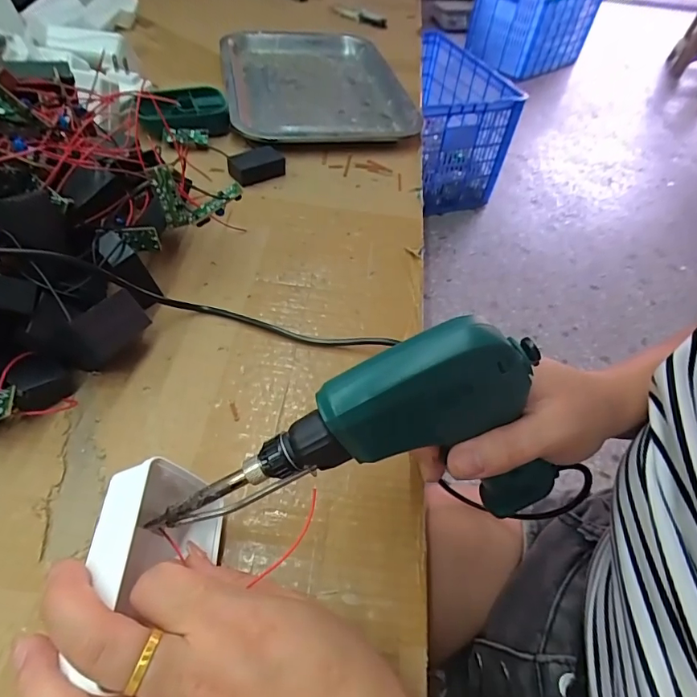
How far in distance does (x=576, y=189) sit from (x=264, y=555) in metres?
2.531

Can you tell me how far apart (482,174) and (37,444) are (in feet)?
6.596

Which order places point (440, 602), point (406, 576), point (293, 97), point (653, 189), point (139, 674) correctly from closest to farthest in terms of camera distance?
point (139, 674), point (406, 576), point (440, 602), point (293, 97), point (653, 189)

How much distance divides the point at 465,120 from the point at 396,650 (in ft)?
6.244

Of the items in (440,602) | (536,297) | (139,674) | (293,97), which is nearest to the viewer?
(139,674)

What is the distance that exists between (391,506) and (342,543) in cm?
3.5

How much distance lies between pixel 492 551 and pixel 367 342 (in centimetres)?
20.3

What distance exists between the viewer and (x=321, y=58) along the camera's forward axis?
27.46 inches

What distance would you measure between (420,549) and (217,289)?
23.4cm

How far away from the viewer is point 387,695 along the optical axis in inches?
6.43

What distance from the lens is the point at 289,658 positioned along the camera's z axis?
156 mm

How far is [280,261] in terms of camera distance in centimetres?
38.6

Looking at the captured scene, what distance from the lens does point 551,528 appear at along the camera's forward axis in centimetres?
38.1

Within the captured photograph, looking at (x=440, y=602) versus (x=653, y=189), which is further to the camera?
(x=653, y=189)

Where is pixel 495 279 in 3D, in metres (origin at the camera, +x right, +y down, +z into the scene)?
(0.540, -0.252, 1.745)

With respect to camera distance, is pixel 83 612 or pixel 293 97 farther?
pixel 293 97

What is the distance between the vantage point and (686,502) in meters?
0.207

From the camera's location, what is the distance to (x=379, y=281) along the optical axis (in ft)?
1.256

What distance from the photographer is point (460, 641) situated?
0.365m

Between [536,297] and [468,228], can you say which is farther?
[468,228]

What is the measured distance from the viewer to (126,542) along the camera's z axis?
18.1cm

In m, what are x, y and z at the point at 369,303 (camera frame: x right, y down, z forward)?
(0.016, -0.035, 0.366)

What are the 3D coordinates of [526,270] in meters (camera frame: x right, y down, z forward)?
(0.669, -0.292, 1.793)
